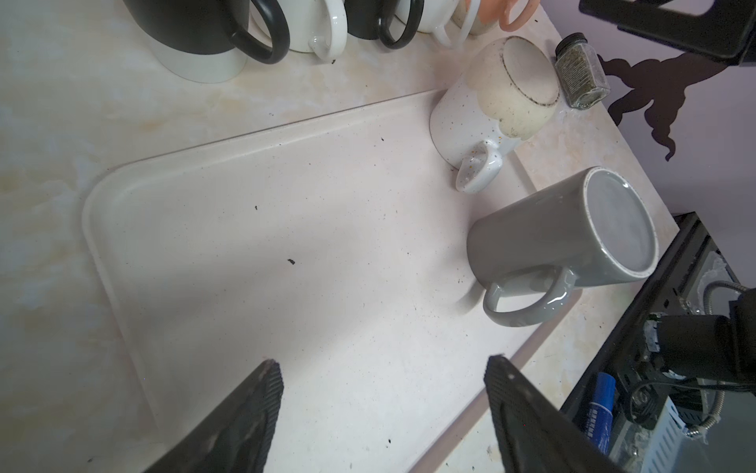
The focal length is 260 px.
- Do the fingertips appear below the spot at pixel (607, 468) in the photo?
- No.
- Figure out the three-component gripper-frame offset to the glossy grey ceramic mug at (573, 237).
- Right 12.9 cm, then up 0.2 cm, then forward 9.0 cm.
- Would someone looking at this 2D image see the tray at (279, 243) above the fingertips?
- Yes.
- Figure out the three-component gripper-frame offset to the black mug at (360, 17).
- Left 1.9 cm, then up 14.5 cm, then forward 27.5 cm.
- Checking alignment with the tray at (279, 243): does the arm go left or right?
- Left.
